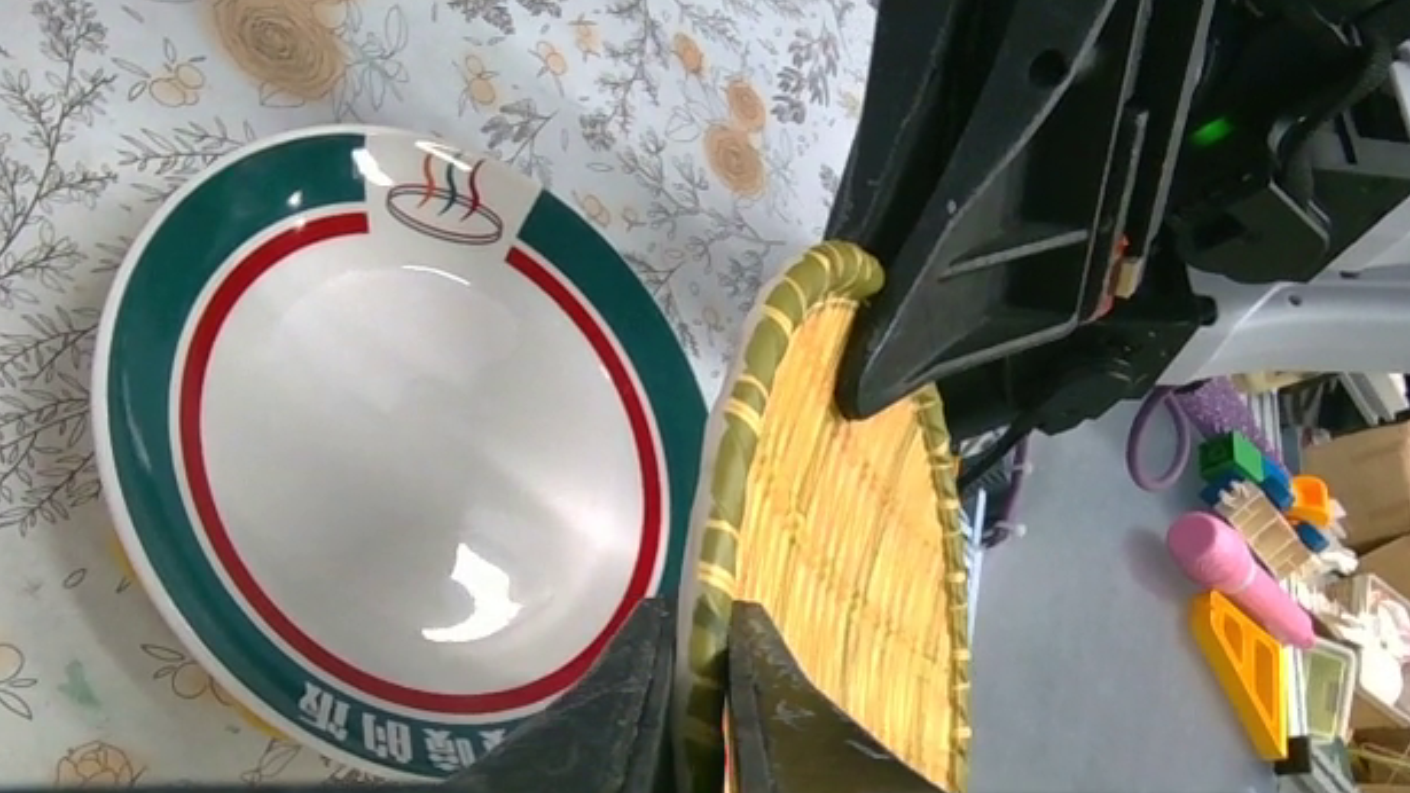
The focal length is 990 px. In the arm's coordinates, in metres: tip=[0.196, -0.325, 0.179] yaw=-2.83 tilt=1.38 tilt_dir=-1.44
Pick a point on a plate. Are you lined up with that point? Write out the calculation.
Plate: pixel (397, 395)
Going straight down, the gripper lands at: (343, 747)
Offset right in the picture ~ 0.007 m
Offset up in the picture ~ 0.109 m
Picture right, in the arm's axes = (cos(yaw), sin(yaw)) = (cos(-2.83), sin(-2.83)) = (-0.952, -0.307)
Picture up, in the arm's axes = (-sin(yaw), cos(yaw)) = (0.307, -0.952)
Move = offset right * picture right + offset up * picture up = 0.007 * (-0.952, -0.307) + 0.109 * (0.307, -0.952) = (0.027, -0.106) m
Goal = tip + move = (0.196, -0.325) + (0.027, -0.106) = (0.223, -0.431) m
Length of the move = sqrt(0.027**2 + (-0.106)**2) = 0.109 m
Lined up (within 0.02 m)? 0.109 >= 0.02, so no
